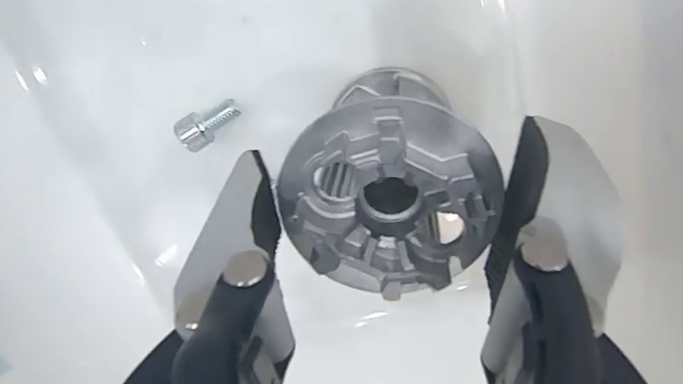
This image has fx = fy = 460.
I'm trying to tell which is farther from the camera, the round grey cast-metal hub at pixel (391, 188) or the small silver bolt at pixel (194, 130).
The small silver bolt, it's more distant.
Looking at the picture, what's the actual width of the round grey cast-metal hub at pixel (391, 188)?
Around 2.1 in, I'd say.
